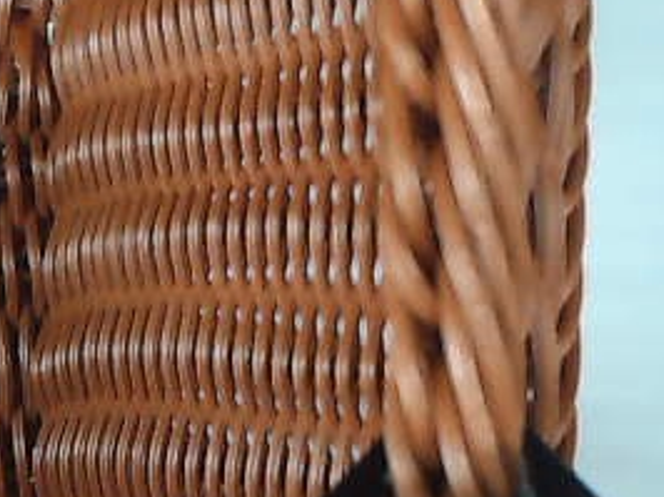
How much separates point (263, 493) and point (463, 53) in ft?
0.418

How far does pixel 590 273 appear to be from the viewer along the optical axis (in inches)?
12.29

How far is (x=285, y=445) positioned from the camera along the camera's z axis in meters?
0.214

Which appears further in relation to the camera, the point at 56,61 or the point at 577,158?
the point at 56,61

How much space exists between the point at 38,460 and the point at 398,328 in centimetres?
17.5

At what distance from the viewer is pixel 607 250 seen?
31.2 cm

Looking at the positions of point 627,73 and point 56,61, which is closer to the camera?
point 56,61

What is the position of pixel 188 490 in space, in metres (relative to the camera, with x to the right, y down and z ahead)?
(-0.028, 0.048, 0.230)

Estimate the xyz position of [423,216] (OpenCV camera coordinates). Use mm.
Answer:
(9, -3, 112)

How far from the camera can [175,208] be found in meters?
0.244

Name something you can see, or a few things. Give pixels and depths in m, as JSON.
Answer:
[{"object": "basket", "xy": [141, 146], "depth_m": 0.253}]

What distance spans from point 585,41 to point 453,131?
0.066m

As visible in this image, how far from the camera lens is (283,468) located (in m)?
0.214

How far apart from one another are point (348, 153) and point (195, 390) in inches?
2.35

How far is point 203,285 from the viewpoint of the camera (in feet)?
0.769

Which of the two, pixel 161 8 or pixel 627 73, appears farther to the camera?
pixel 627 73

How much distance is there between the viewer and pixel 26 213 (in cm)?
27.5

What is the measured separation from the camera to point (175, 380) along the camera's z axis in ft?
0.779
